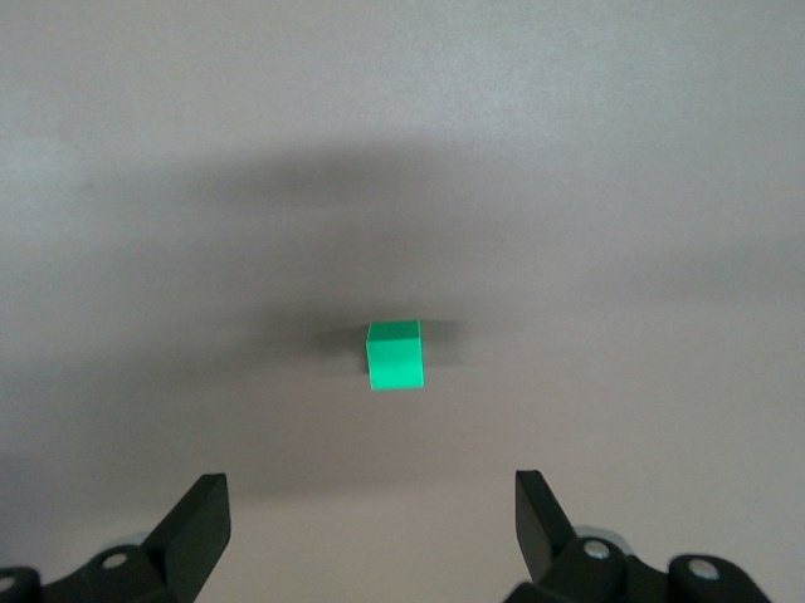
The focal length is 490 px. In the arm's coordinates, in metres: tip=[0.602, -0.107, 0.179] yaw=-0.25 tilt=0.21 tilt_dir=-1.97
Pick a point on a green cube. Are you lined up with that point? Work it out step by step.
Green cube: at (393, 342)
Going straight down, the gripper lands at: (395, 303)
Error right in the image ≈ -0.001 m
Error up in the image ≈ -0.017 m
Image right, in the arm's axes = (cos(yaw), sin(yaw)) = (cos(-0.25), sin(-0.25)) = (0.969, -0.247)
Image up, in the arm's axes = (-sin(yaw), cos(yaw)) = (0.247, 0.969)
Move = error right × image right + error up × image up = -0.001 × (0.969, -0.247) + (-0.017) × (0.247, 0.969) = (-0.005, -0.016) m
Target = tip + move = (0.602, -0.107) + (-0.005, -0.016) = (0.597, -0.123) m
Distance to move = √((-0.005)² + (-0.016)²) = 0.017 m
Lined up (within 0.02 m)? 0.017 < 0.02, so yes
